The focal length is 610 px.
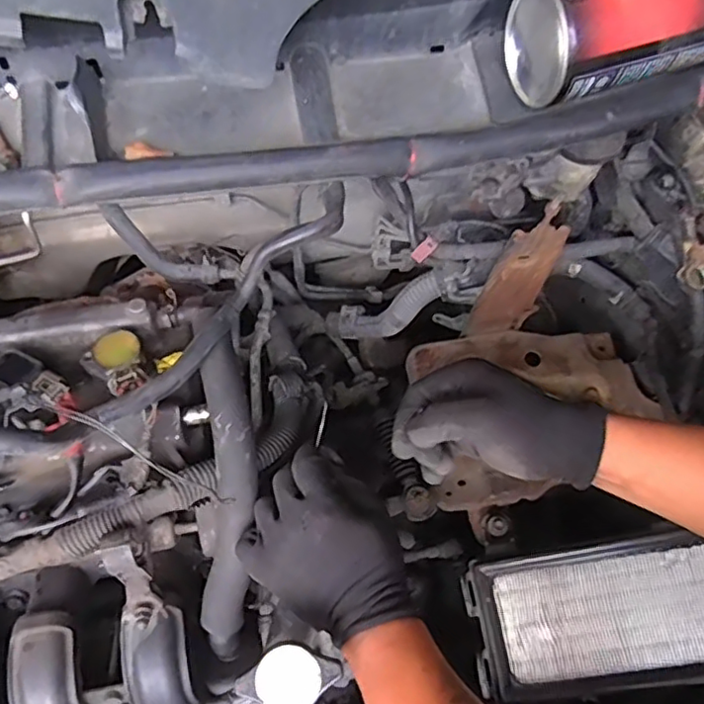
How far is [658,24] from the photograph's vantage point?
14.46 inches

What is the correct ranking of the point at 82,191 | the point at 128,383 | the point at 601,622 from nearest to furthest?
the point at 82,191 → the point at 128,383 → the point at 601,622

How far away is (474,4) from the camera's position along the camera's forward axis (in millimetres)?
405

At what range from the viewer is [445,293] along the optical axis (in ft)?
2.007

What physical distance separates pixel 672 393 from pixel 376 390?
0.314 m

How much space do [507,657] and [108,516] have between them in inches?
14.46

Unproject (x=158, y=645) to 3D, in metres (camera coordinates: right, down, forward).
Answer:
(-0.147, 0.224, 0.444)

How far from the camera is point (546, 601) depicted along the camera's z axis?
21.23 inches

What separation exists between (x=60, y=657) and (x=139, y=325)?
10.62 inches

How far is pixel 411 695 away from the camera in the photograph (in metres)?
0.330

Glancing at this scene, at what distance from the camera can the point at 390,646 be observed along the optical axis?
362 millimetres

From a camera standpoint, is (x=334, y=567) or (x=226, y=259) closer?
(x=334, y=567)

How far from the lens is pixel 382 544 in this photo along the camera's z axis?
0.404 m

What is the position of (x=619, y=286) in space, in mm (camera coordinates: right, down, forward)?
(276, -64, 645)

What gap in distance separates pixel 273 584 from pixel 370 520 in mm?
81

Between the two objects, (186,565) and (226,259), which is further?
(226,259)

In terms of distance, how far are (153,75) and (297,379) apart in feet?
0.863

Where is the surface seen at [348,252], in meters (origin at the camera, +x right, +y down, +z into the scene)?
(-0.005, -0.126, 0.826)

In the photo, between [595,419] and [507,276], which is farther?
[507,276]

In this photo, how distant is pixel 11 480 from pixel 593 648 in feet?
1.674

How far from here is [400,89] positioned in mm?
416

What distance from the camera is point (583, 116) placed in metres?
0.378

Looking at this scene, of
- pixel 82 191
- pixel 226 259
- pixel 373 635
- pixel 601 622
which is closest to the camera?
pixel 82 191
